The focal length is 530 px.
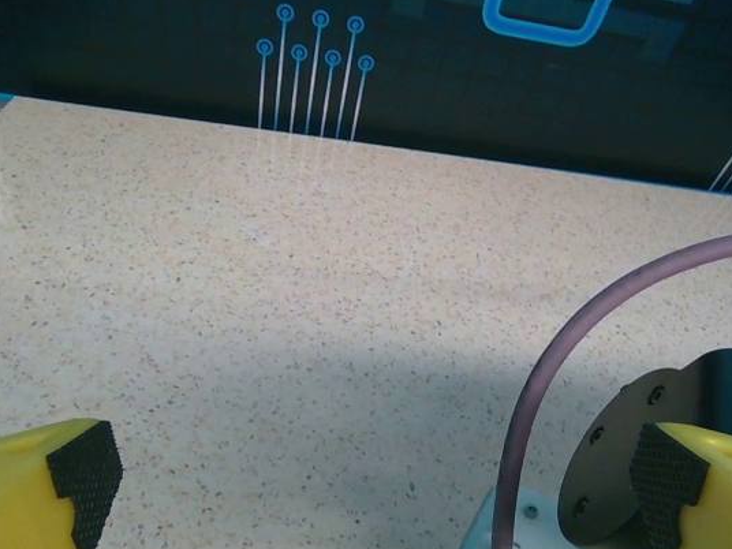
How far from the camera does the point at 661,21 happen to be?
565 mm

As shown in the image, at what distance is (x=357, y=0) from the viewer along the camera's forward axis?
0.536 m

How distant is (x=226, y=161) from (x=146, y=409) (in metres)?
0.287

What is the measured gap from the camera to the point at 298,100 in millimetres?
609

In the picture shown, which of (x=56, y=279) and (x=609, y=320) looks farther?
(x=609, y=320)

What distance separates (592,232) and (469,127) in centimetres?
19.4

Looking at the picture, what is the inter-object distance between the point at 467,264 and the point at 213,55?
0.354 meters

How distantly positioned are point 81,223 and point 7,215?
0.059 metres

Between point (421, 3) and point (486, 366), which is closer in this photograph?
point (486, 366)

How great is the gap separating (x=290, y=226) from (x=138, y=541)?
0.928 feet

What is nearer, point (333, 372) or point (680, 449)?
point (680, 449)

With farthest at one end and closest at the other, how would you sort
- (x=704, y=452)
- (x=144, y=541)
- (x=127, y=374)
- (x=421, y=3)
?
1. (x=421, y=3)
2. (x=127, y=374)
3. (x=144, y=541)
4. (x=704, y=452)

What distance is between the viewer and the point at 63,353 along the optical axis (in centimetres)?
35.7

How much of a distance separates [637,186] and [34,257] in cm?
66.4

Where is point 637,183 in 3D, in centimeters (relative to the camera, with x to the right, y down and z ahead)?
(34.9, -11.7, 67.6)

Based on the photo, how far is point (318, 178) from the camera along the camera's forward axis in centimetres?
55.4

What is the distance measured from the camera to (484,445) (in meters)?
0.365

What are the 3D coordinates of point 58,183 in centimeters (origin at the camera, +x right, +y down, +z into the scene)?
(-27.9, -8.2, 47.5)

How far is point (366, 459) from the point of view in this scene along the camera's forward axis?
0.343 meters

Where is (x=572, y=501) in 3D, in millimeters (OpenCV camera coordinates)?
(60, 66, 156)

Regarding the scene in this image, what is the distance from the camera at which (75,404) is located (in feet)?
1.091

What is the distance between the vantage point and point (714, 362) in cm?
13.1

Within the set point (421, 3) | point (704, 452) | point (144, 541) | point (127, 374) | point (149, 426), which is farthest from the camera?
point (421, 3)
